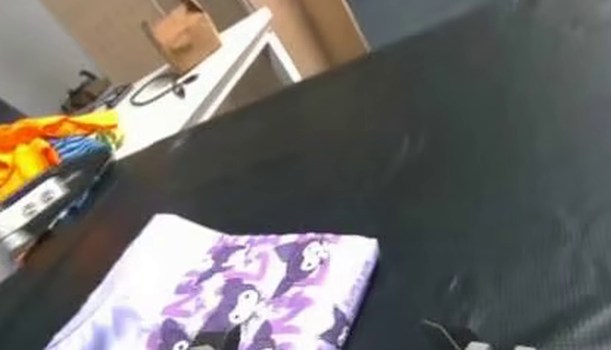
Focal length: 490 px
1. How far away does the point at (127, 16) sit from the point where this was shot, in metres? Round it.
2.41 m
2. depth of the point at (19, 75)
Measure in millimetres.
3641 mm
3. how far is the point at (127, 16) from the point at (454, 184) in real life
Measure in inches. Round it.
93 in
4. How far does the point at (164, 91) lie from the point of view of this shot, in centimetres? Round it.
140 cm
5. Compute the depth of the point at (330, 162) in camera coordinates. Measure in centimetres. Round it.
55 cm
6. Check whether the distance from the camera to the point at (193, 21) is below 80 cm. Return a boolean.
false
